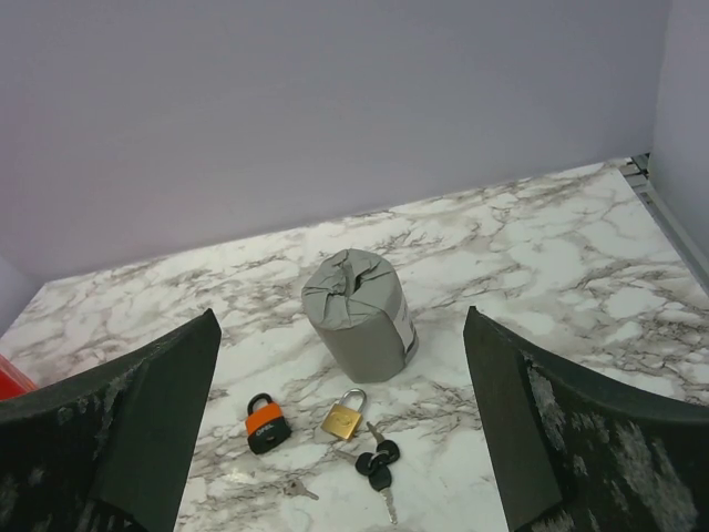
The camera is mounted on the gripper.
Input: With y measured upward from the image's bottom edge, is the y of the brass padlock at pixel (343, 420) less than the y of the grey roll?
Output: yes
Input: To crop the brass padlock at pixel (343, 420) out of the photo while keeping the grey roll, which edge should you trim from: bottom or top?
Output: bottom
